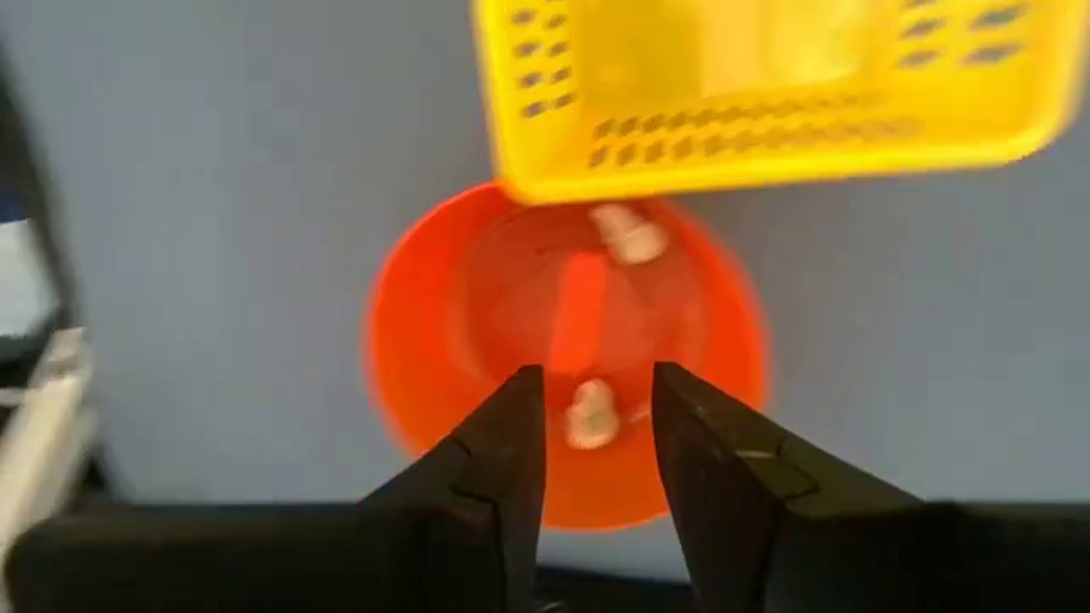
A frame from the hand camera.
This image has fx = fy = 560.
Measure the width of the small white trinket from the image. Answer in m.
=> Around 0.019 meters, I'd say.
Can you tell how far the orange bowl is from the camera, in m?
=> It's 0.206 meters away.
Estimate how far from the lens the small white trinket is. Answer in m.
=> That's 0.203 meters.
